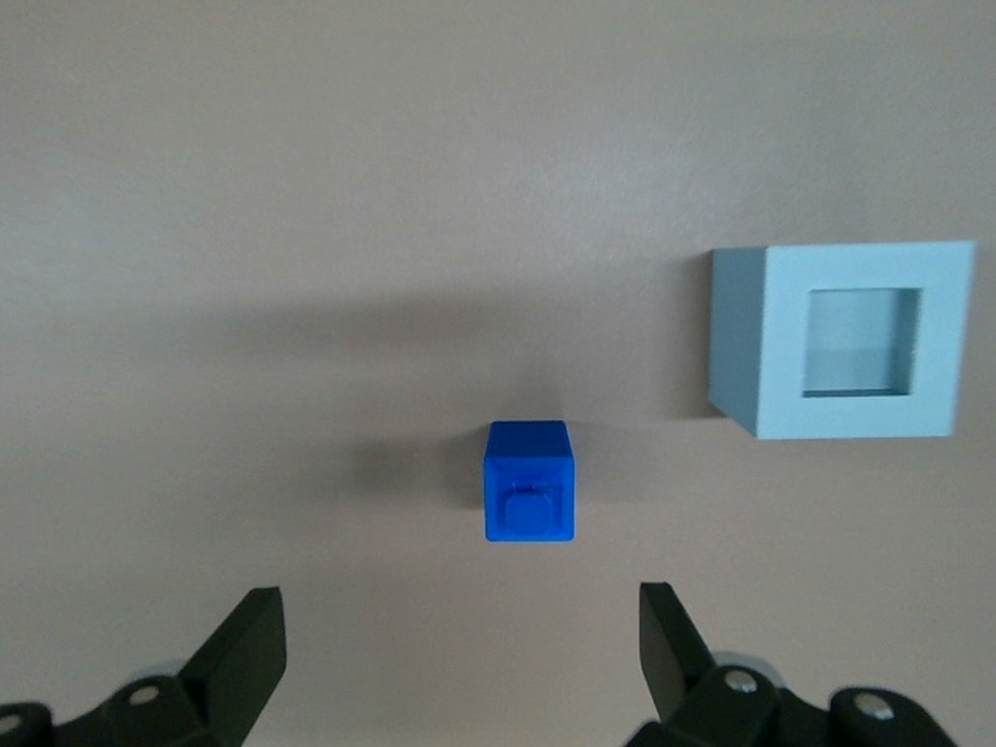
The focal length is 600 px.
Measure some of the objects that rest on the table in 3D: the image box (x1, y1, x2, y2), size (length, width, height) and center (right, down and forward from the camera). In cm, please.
blue block: [710, 241, 974, 439]; [9.4, 8.8, 8.1]; [16.4, -2.1, 30.7] cm
blue block: [484, 422, 574, 542]; [4.5, 4.4, 7.8]; [1.7, 5.4, 32.8] cm

